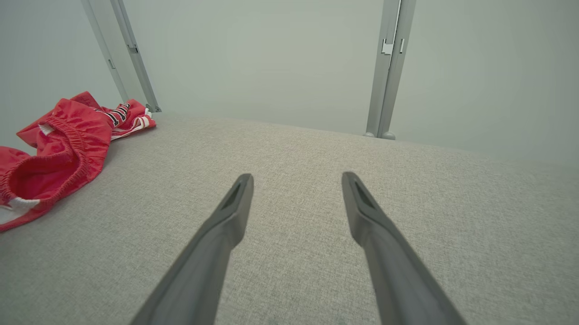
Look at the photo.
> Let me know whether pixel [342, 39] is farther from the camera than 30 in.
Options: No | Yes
No
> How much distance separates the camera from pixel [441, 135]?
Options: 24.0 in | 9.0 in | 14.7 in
24.0 in
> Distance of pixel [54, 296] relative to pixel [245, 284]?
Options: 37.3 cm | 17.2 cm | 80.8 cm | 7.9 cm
17.2 cm
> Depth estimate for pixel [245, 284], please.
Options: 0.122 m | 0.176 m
0.176 m
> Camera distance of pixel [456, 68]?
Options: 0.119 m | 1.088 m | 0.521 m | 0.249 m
0.521 m
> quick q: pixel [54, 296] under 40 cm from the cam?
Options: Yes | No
Yes
